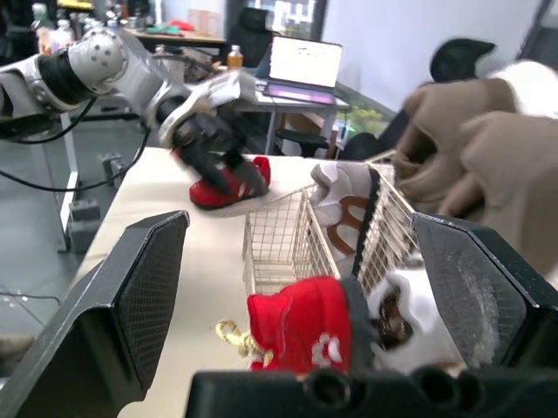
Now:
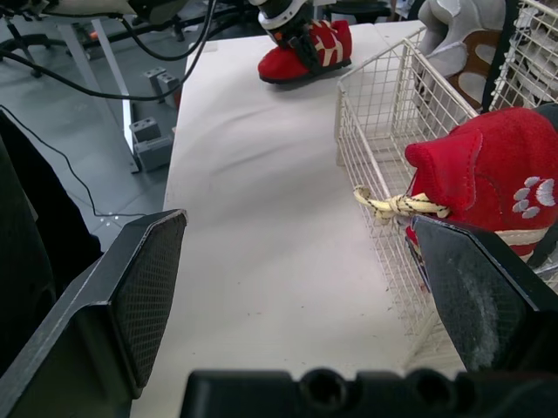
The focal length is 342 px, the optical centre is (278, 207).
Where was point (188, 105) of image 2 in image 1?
[118, 205]
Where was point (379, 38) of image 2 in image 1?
[305, 172]
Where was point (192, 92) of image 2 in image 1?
[126, 193]
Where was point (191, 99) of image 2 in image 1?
[123, 199]
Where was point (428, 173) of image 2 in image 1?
[255, 322]
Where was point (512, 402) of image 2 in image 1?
on the gripper
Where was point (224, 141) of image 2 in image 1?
hidden
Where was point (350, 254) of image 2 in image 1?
hidden
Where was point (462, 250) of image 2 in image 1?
on the gripper
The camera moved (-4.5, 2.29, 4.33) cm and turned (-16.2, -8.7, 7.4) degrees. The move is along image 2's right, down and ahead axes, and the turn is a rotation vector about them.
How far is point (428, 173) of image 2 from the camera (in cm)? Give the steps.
In image 1: (255, 322)
Lens distortion: small
Corrected for the turn = (255, 322) rotated by (16.2, 8.7, -7.4) degrees = (315, 220)
Shift in x = 315 - 428 = -113 px
Pixels from centre = 315 - 278 = 37 px
Depth = (focal length * move right - pixels from centre * move ahead) / shift = (342 * (-4.5) - 37 * 4.33) / (-113) = (-1539 - 160.21) / (-113) = -1699.21 / (-113) = 15.0 cm
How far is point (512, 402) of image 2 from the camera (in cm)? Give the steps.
In image 1: it moves with the camera, so can't triangulate
Depth by eye: about 4.3 cm
